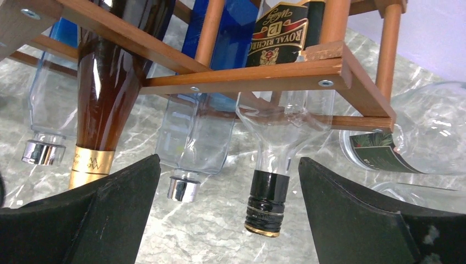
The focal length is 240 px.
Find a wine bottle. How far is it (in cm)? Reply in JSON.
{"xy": [422, 148], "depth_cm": 22.7}
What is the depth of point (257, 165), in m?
0.192
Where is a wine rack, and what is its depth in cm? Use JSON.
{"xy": [331, 70], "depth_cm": 11.5}
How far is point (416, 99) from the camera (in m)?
0.232
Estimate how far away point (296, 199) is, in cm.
34.0
